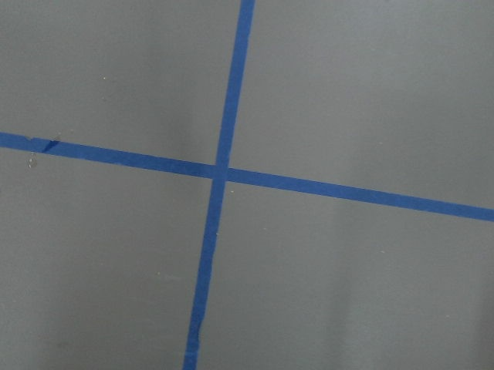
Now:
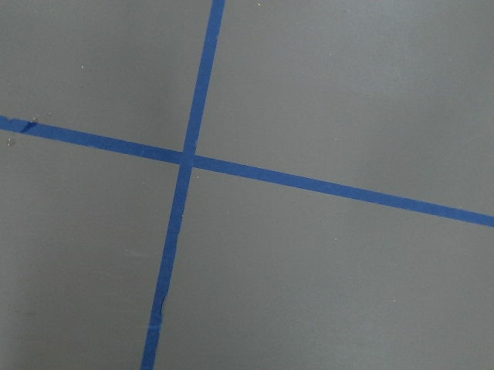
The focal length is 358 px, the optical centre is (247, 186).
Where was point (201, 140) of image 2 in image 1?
[234, 151]
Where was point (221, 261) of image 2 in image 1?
[260, 281]
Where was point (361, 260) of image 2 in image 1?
[411, 273]
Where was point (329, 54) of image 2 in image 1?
[371, 50]
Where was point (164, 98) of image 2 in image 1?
[193, 107]
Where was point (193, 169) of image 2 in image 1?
[227, 183]
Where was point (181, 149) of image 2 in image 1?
[214, 163]
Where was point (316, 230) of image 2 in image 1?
[361, 243]
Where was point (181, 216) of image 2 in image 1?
[216, 234]
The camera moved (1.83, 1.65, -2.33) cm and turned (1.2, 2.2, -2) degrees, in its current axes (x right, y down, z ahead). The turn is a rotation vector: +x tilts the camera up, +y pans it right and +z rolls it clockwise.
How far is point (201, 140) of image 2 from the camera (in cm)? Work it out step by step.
Same point in image 1: (234, 151)
Lens distortion: small
With the camera's turn undone = (234, 151) rotated by (-1.2, -2.2, 2) degrees = (221, 158)
Disparity in x = 221 - 201 = 20 px
Pixels from centre = 221 - 247 = -26 px
Depth = (focal length * move right - pixels from centre * move ahead) / disparity = (358 * 1.83 - (-26) * (-2.33)) / 20 = (655.14 - 60.58) / 20 = 594.56 / 20 = 29.7 cm
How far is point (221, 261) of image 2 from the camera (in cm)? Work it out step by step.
Same point in image 1: (260, 281)
Lens distortion: small
With the camera's turn undone = (260, 281) rotated by (-1.2, -2.2, 2) degrees = (243, 289)
Disparity in y = 289 - 261 = 28 px
Pixels from centre = 289 - 186 = 103 px
Depth = (focal length * move down - pixels from centre * move ahead) / disparity = (358 * 1.65 - 103 * (-2.33)) / 28 = (590.7 - (-239.99)) / 28 = 830.69 / 28 = 29.7 cm
